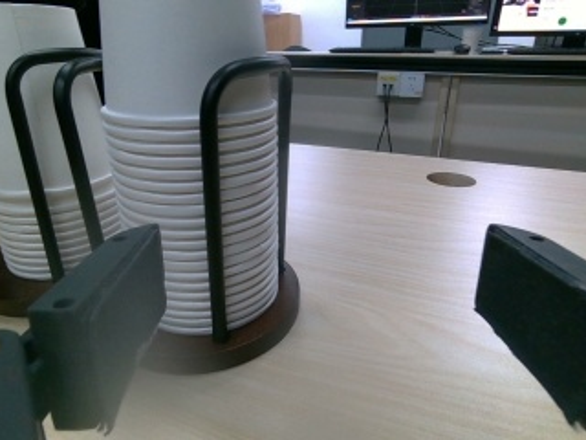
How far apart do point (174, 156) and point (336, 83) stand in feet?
5.227

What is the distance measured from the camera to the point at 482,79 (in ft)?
4.773

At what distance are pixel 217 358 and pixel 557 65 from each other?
120.5 centimetres

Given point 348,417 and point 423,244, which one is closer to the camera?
point 348,417

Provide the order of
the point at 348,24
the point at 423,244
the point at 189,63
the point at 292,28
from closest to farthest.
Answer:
the point at 189,63 < the point at 423,244 < the point at 348,24 < the point at 292,28

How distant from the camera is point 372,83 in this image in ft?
5.191

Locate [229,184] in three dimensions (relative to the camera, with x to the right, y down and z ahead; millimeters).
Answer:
(-25, -14, 158)

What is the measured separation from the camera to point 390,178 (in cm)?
42.4

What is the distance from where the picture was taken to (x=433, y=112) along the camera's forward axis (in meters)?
1.555

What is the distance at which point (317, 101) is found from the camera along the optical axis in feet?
5.556

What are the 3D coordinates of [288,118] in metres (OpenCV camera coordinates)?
(-0.002, -0.050, 0.195)

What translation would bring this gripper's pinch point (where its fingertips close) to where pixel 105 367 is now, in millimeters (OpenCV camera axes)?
(-41, 19, -40)

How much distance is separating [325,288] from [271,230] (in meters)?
0.067

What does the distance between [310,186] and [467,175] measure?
0.178 meters

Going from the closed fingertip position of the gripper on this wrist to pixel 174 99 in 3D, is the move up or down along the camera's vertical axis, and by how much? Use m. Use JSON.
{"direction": "up", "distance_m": 0.051}

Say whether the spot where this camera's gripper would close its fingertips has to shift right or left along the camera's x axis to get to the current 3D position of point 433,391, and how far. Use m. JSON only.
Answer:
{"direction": "right", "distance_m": 0.053}

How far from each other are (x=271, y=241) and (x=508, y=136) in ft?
5.166

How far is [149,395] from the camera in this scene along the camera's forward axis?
16.6cm

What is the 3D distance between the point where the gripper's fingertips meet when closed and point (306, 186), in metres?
0.294

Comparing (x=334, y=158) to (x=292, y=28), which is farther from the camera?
(x=292, y=28)

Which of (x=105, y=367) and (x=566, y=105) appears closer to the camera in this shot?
(x=105, y=367)

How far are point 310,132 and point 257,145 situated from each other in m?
1.639

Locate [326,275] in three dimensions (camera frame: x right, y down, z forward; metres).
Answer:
(0.021, 0.035, 0.251)

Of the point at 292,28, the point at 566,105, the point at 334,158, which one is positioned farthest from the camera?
the point at 292,28

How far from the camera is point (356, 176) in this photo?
0.432 meters

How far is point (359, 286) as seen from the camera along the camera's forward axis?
241 mm

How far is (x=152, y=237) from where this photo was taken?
9.7 cm
